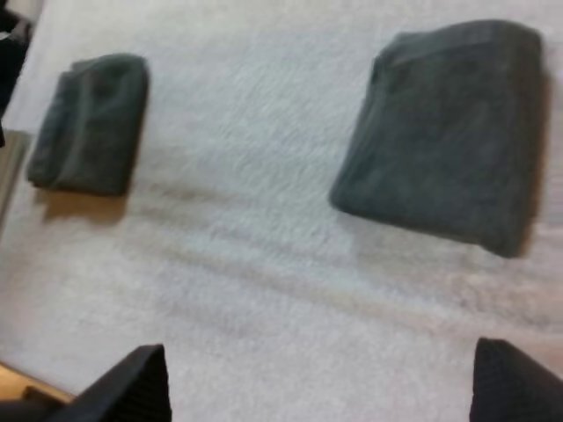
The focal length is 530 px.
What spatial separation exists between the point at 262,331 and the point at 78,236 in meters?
0.265

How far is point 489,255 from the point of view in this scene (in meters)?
0.373

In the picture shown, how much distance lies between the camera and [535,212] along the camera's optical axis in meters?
0.363

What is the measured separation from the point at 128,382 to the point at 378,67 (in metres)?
0.405

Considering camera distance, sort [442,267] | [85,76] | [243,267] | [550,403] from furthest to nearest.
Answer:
[85,76] > [243,267] > [442,267] > [550,403]

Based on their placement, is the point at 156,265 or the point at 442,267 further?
the point at 156,265

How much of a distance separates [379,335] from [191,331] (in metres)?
0.180

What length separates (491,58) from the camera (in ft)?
1.297

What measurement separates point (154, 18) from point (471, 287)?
45.9 centimetres

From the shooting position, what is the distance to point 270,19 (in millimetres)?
522

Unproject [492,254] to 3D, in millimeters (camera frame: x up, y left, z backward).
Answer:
(-24, -141, -372)

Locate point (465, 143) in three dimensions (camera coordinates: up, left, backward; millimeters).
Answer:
(55, -130, -393)

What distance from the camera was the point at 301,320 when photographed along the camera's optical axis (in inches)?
17.13

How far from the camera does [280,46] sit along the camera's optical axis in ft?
1.669

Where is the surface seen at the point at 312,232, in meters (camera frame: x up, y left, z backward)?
(-0.011, -0.021, -0.447)

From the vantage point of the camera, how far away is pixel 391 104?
1.423ft

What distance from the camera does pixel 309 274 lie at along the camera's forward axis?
0.440 metres

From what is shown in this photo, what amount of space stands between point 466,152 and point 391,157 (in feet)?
0.190

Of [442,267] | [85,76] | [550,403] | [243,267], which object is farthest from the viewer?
[85,76]

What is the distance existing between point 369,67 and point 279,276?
19.3 centimetres

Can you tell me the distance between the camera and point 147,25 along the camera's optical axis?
2.016 feet

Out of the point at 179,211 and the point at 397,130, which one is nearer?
the point at 397,130
